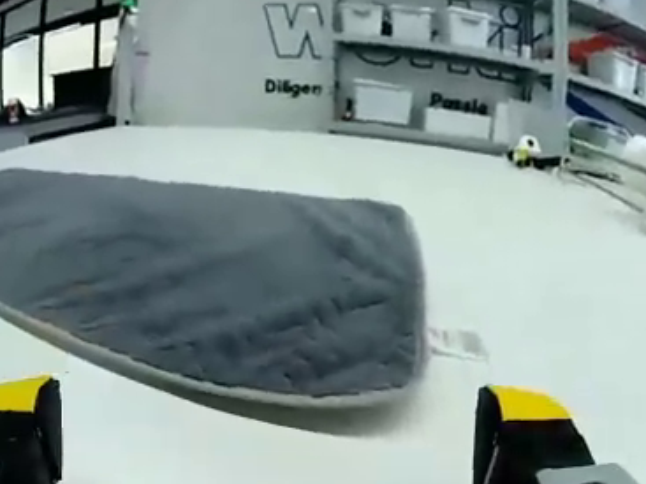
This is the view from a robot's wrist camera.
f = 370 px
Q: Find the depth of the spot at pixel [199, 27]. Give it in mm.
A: 2491 mm
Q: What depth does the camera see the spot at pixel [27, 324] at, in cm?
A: 17.1 cm
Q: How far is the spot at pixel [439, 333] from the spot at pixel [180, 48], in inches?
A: 120.5 in
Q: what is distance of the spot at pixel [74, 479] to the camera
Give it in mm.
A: 97 mm
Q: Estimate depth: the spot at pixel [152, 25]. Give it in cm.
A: 243.8 cm
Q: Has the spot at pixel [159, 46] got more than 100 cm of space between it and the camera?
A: yes
